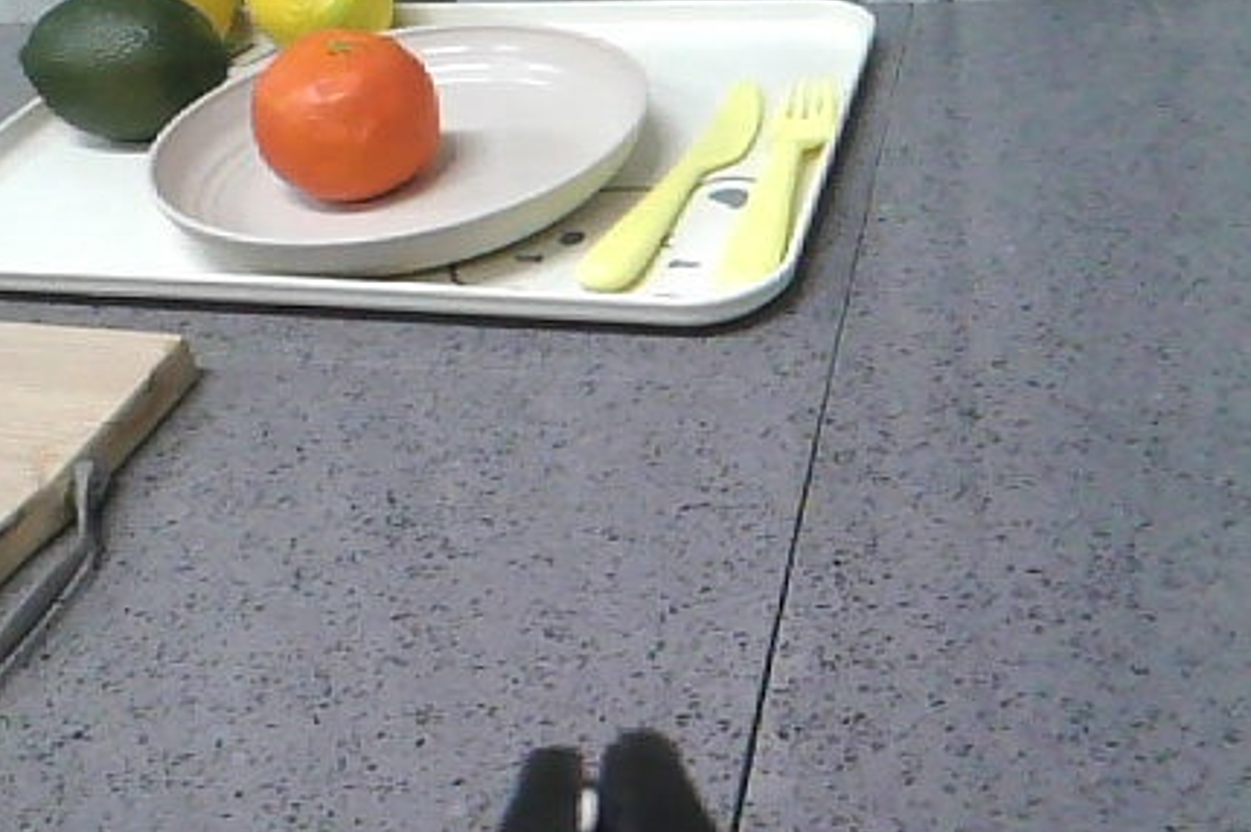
**Question:** If a hand at the photo's centre retreats from the orange at <344, 106>, does it go right or left?
**Answer:** Right.

**Question:** For the slowest grab of the orange at <344, 106>, should the gripper parked at the left or right edge of the picture be used?
**Answer:** Right.

